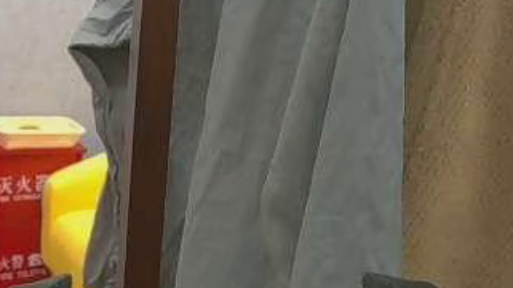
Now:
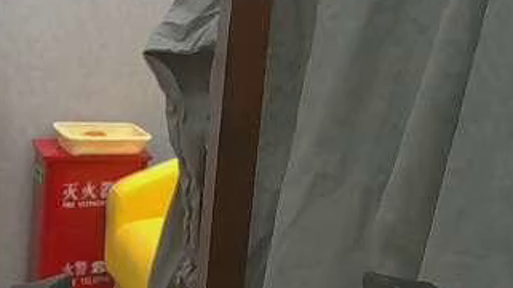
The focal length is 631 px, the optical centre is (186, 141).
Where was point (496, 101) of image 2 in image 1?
[358, 81]
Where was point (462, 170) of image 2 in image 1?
[333, 142]
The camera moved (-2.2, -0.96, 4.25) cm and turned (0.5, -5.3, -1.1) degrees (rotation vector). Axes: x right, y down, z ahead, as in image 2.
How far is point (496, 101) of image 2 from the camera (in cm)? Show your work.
Same point in image 1: (358, 81)
Lens distortion: small
With the camera's turn undone = (358, 81) rotated by (-0.5, 5.3, 1.1) degrees = (423, 89)
Shift in x = 423 − 496 = -73 px
Pixels from centre = 423 − 186 = 237 px
Depth = (focal length × move right − pixels from centre × move ahead) / shift = (631 × (-2.2) − 237 × 4.25) / (-73) = (-1388.2 − 1007.25) / (-73) = -2395.45 / (-73) = 32.8 cm
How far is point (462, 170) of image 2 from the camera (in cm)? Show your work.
Same point in image 1: (333, 142)
Lens distortion: small
With the camera's turn undone = (333, 142) rotated by (-0.5, 5.3, 1.1) degrees = (396, 151)
Shift in x = 396 − 462 = -66 px
Pixels from centre = 396 − 186 = 210 px
Depth = (focal length × move right − pixels from centre × move ahead) / shift = (631 × (-2.2) − 210 × 4.25) / (-66) = (-1388.2 − 892.5) / (-66) = -2280.7 / (-66) = 34.6 cm
